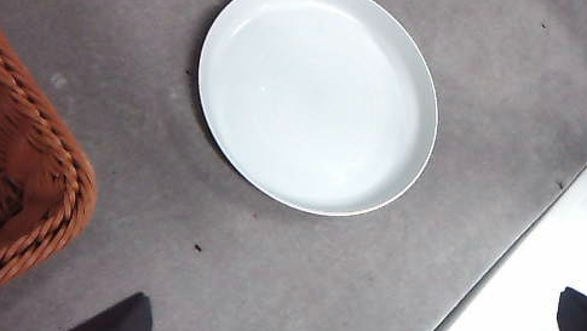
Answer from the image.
The shallow white plate near 318,96 is roughly 7.4 inches across.
The shallow white plate near 318,96 and the brown wicker basket near 28,195 sit about 8.0 inches from each other.
The photo places the brown wicker basket near 28,195 at a depth of 12.3 inches.
